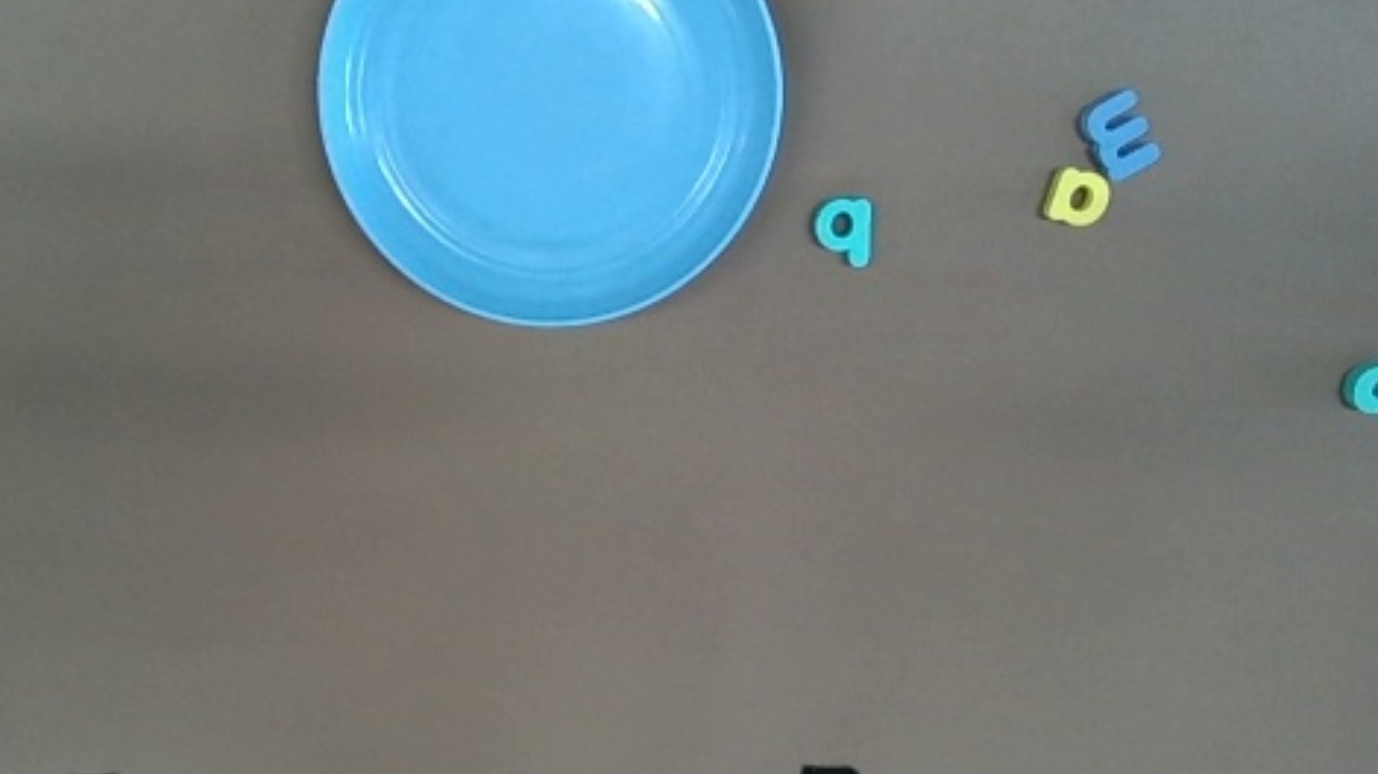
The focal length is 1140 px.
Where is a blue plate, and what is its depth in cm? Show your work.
Position in the image: (555, 92)
Edges: (318, 90), (784, 90)
Apparent size = 784 - 318 = 466 px
Physical size: about 19.8 cm
Depth = focal length * physical size / apparent size = 1140 * 19.8 / 466 = 48.4 cm
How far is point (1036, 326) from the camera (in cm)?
53.7
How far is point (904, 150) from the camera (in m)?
0.513
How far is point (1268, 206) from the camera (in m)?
0.518
